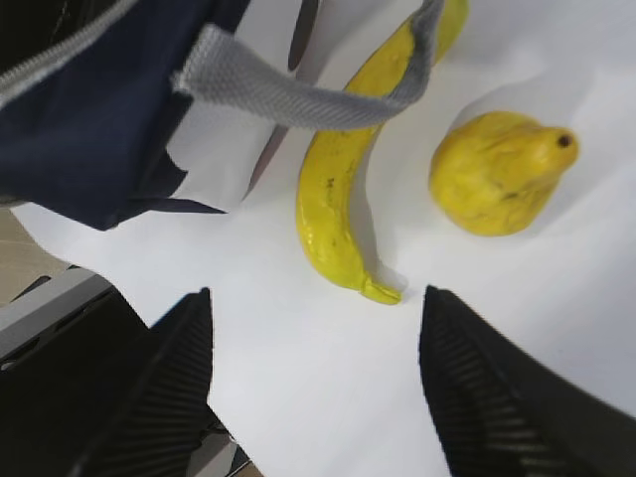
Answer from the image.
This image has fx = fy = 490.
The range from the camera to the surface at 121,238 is 35.8 cm.
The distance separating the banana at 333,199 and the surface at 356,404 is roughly 14.5 cm.
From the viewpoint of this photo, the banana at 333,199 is 32.1 cm away.
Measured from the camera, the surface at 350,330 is 34.6 cm away.
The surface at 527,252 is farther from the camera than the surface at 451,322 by 24.8 cm.
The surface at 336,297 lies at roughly 34.8 cm from the camera.
